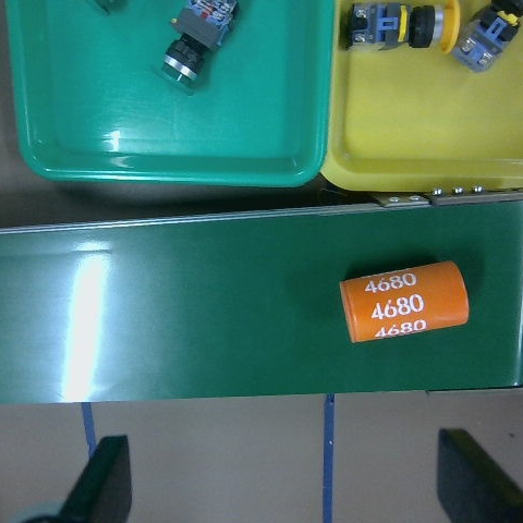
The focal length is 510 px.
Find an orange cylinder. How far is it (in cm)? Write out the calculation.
Pixel: (423, 299)
Edge pixels: (346, 313), (465, 290)
Size in pixels = √((465 − 346)² + (313 − 290)²) = 121 px
Physical size ≈ 8.5 cm
Distance = focal length × physical size ÷ size in pixels = 510 × 8.5 ÷ 121 = 35.8 cm
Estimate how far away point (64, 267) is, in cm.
39.9
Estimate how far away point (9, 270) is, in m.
0.402
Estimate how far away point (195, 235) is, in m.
0.385
